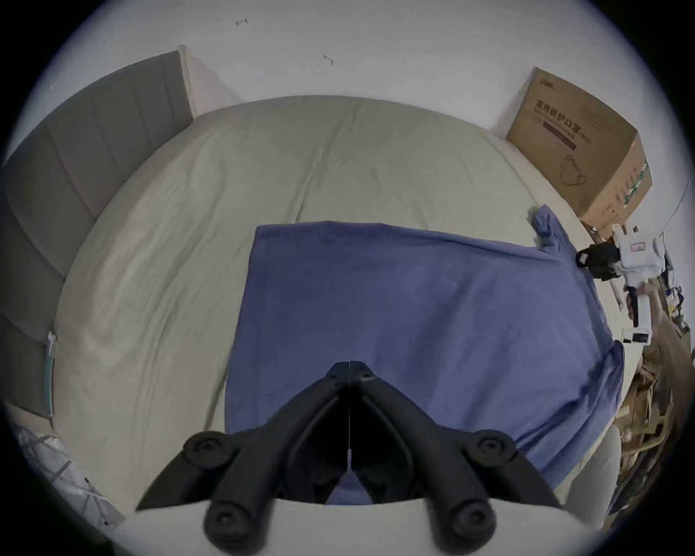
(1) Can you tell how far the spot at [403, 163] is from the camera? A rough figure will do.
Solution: 31 cm or so.
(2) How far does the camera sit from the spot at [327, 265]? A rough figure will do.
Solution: It's roughly 20 cm from the lens.
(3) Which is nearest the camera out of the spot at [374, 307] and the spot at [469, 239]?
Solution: Should be the spot at [374, 307].
